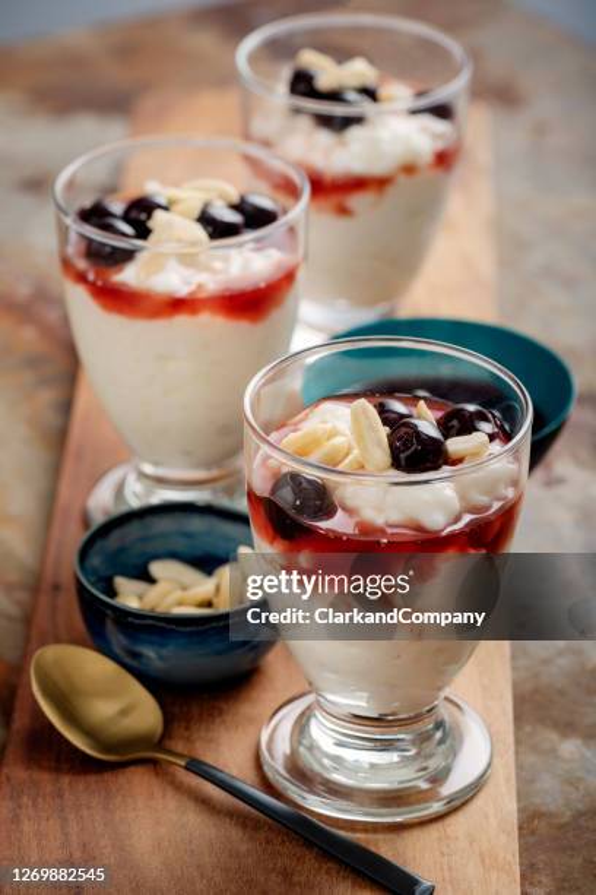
In the real world, how wide is the sliced almond seen at (x=370, y=436) in centimetres?
0.8 centimeters.
In the real world, how wide is the rice pudding seen at (x=386, y=522)?
[A] 10.0 centimeters
[B] 14.7 centimeters
[C] 4.6 centimeters
[D] 6.8 centimeters
D
In the real world, how wide is the white creamy dessert seen at (x=181, y=337)?
[A] 3.5 centimeters
[B] 1.0 centimeters
[C] 6.7 centimeters
[D] 1.8 centimeters
C
In the real world, how wide is the glass dessert cup seen at (x=393, y=514)?
[A] 12.9 centimeters
[B] 3.4 centimeters
[C] 6.6 centimeters
[D] 1.8 centimeters
C
Of the white creamy dessert seen at (x=181, y=337) and the glass dessert cup seen at (x=393, y=514), which one is farther from the camera?
[A] the white creamy dessert
[B] the glass dessert cup
A
Roughly how long would you say the sliced almond seen at (x=370, y=436) is in centimetres?
2.0 centimeters.
Compute the norm of the vector from the glass dessert cup seen at (x=393, y=514) to the teal ceramic bowl seen at (x=506, y=353).
[A] 9.9 centimeters
[B] 19.3 centimeters
B
